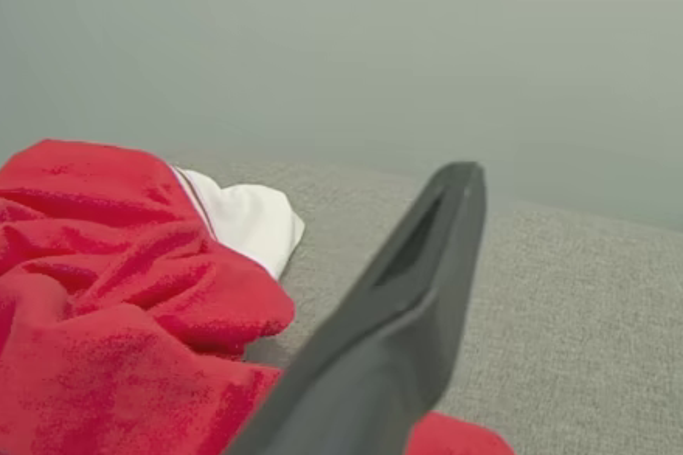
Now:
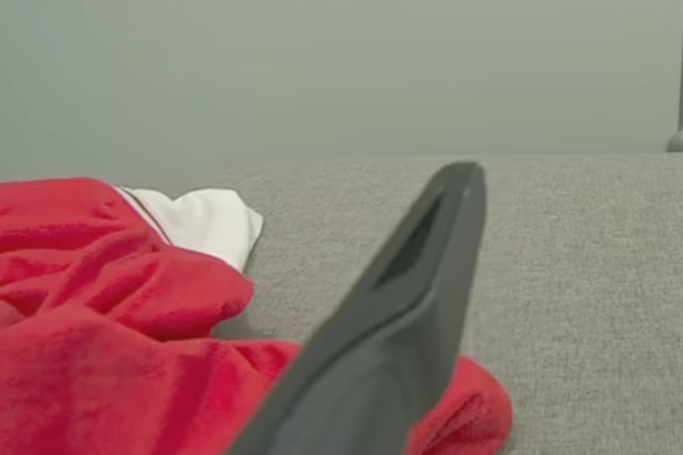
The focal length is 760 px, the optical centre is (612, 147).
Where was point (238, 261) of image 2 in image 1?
[275, 268]
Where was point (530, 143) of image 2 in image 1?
[561, 189]
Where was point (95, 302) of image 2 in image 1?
[141, 296]
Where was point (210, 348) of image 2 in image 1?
[254, 377]
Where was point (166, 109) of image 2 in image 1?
[216, 79]
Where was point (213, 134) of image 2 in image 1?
[255, 113]
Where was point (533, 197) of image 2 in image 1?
[572, 262]
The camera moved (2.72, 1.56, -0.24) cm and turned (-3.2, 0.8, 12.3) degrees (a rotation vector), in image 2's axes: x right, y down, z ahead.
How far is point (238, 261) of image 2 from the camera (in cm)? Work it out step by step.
In image 1: (275, 268)
Lens distortion: small
With the camera's turn undone = (275, 268) rotated by (3.2, -0.8, -12.3) degrees = (295, 295)
Shift in x = 295 - 238 = 57 px
Pixels from centre = 295 - 612 = -317 px
Depth = (focal length · move right - pixels from centre · move ahead) / shift = (760 · 2.72 - (-317) · (-0.24)) / 57 = (2067.2 - 76.08) / 57 = 1991.12 / 57 = 34.9 cm
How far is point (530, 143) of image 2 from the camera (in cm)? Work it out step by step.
In image 1: (561, 189)
Lens distortion: small
With the camera's turn undone = (561, 189) rotated by (3.2, -0.8, -12.3) degrees = (556, 158)
Shift in x = 556 - 530 = 26 px
Pixels from centre = 556 - 612 = -56 px
Depth = (focal length · move right - pixels from centre · move ahead) / shift = (760 · 2.72 - (-56) · (-0.24)) / 26 = (2067.2 - 13.44) / 26 = 2053.76 / 26 = 79.0 cm
